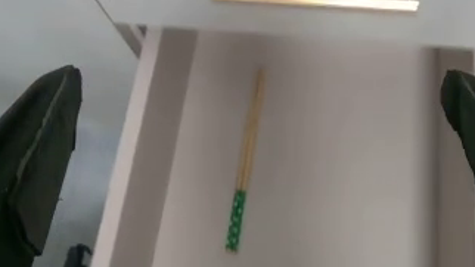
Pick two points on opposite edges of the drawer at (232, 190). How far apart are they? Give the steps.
True size ≈ 36.5 cm
Endpoints: (110, 188), (439, 195)
Size in pixels = √((439 − 110)² + (195 − 188)²) = 329 px
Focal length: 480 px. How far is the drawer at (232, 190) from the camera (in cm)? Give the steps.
Distance from the camera = focal length × true size / size in pixels = 480 × 36.5 / 329 = 53.3 cm
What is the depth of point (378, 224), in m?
0.544
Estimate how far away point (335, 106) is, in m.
0.595
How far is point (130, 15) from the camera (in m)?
0.410
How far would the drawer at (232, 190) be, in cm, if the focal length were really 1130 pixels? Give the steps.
Distance from the camera = focal length × true size / size in pixels = 1130 × 36.5 / 329 = 125.4 cm
